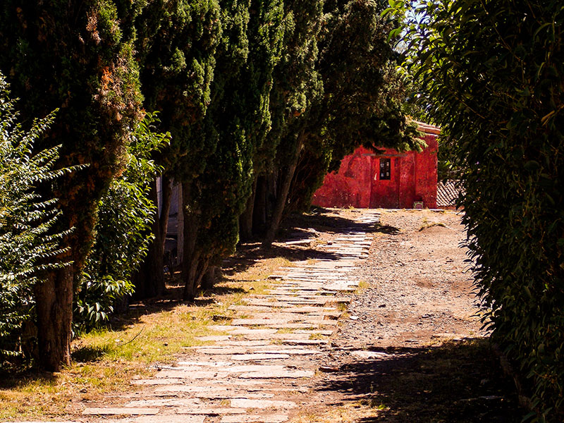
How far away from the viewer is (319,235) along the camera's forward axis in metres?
37.2

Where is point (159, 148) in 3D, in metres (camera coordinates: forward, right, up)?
(17.20, -1.72, 0.88)

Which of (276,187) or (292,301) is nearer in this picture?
(292,301)

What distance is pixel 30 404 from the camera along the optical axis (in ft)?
34.9

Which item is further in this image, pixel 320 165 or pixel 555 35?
pixel 320 165

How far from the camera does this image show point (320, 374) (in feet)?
42.3

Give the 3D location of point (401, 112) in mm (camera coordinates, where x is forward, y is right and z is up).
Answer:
(39844, 3882, 3218)

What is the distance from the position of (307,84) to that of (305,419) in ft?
61.8

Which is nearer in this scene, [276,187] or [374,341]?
[374,341]

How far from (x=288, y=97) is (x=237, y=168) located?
5.65m

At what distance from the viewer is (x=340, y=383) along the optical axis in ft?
39.8

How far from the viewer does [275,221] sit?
3359 cm

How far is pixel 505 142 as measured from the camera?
278 inches

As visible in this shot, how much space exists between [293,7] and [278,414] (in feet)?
53.4

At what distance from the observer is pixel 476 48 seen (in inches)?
300

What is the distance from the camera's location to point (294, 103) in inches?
1027

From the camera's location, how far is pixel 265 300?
20.5m

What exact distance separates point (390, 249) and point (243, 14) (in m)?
14.2

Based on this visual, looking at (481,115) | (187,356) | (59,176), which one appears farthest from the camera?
(187,356)

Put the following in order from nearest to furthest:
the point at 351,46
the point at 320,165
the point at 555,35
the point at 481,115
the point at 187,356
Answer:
the point at 555,35 < the point at 481,115 < the point at 187,356 < the point at 351,46 < the point at 320,165

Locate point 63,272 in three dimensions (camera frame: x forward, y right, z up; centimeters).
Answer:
(1227, -219, -61)

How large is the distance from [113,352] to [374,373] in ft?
10.3

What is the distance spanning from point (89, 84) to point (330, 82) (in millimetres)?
19917
